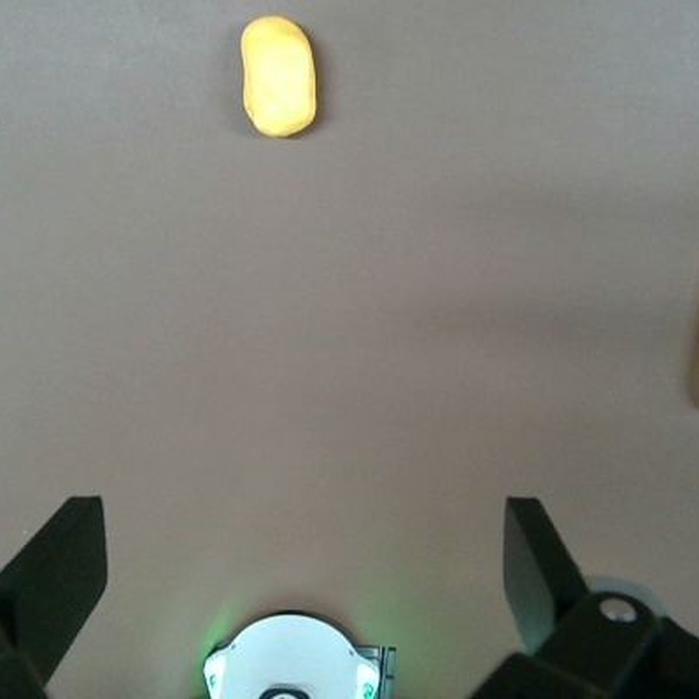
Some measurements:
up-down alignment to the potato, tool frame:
up by 19.2 cm
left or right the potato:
left
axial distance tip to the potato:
37.7 cm
